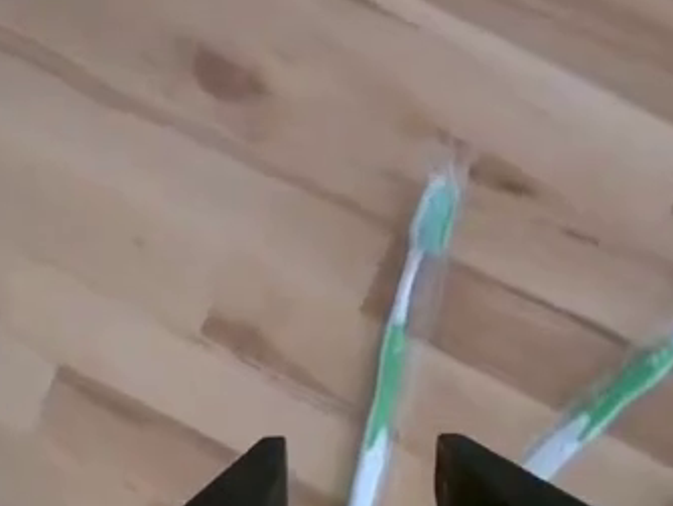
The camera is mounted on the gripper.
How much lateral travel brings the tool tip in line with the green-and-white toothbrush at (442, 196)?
right: 4.8 cm
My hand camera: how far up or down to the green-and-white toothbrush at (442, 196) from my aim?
up: 1.6 cm
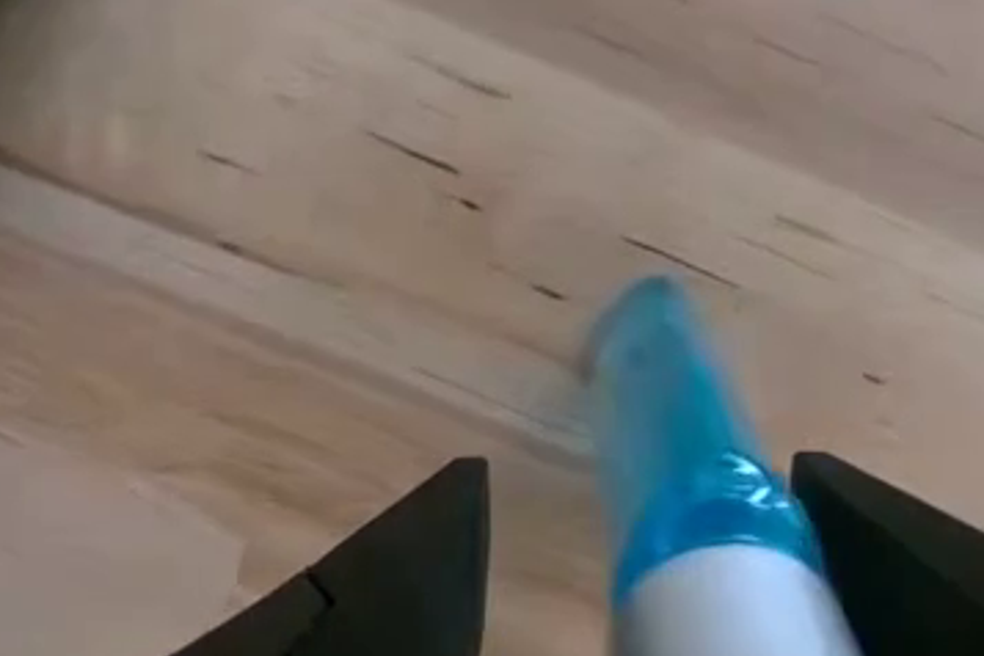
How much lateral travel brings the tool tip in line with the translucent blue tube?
right: 0.2 cm
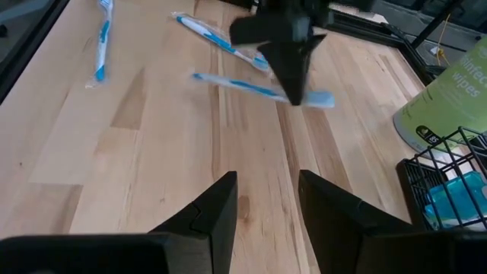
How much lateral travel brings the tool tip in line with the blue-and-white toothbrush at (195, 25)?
left: 10.4 cm
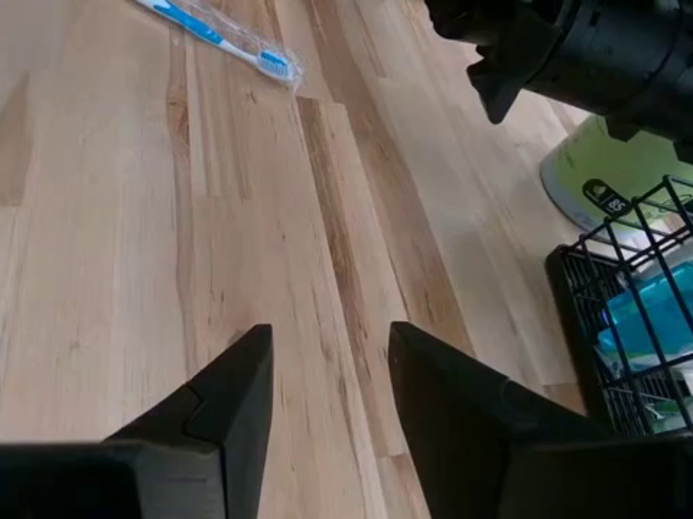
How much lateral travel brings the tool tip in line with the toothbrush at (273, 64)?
left: 2.9 cm
